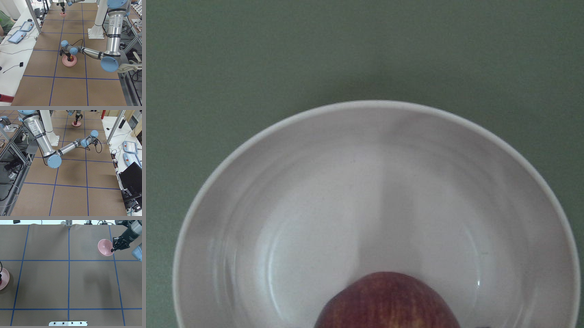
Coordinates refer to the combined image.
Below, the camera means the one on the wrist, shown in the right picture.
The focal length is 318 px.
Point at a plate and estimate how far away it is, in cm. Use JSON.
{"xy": [373, 198], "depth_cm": 16.6}
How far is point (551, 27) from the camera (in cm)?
15.6
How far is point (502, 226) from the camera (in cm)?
16.1
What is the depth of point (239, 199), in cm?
16.2
